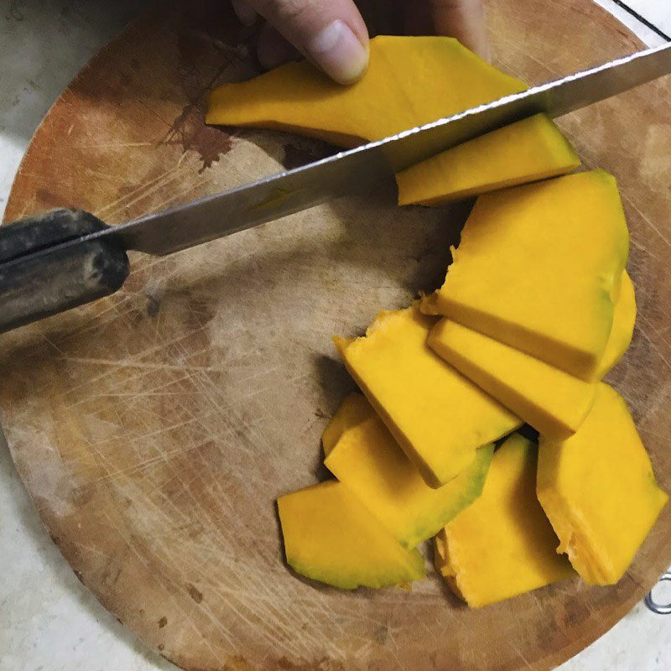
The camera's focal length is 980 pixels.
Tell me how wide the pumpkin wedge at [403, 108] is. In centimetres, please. Probably around 5.4 centimetres.
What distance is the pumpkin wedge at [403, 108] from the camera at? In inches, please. 12.6 inches or so.
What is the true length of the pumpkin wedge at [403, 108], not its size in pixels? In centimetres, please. It's 12.0 centimetres long.
